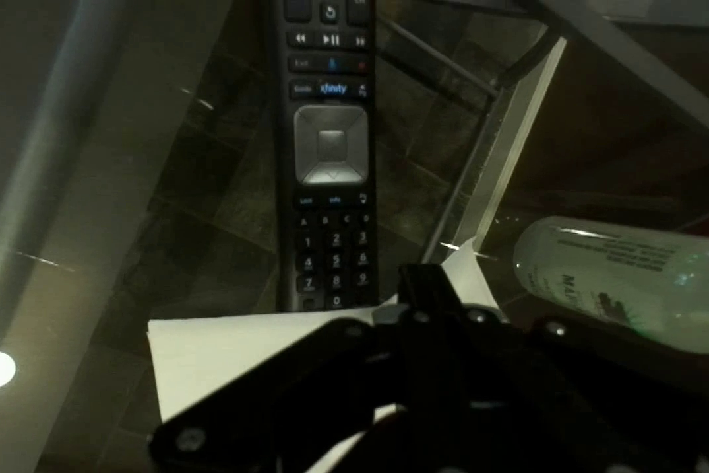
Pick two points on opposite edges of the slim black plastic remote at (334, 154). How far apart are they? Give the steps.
Real size ≈ 4.4 cm
Endpoints: (276, 155), (373, 154)
Size in the image = √((373 - 276)² + (155 - 154)²) = 97 px
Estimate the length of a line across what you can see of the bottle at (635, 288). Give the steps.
Real size ≈ 4.6 cm
Endpoints: (630, 327), (644, 229)
Size in the image = √((644 - 630)² + (327 - 229)²) = 99 px
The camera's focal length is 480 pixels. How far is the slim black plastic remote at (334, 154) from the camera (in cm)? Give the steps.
Distance from the camera = focal length × real size / size in the image = 480 × 4.4 / 97 = 21.8 cm
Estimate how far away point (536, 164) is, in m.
0.311
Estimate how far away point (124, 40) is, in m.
0.204
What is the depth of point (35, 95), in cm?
19.8
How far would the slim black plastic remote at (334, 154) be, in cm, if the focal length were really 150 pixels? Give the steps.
Distance from the camera = focal length × real size / size in the image = 150 × 4.4 / 97 = 6.8 cm
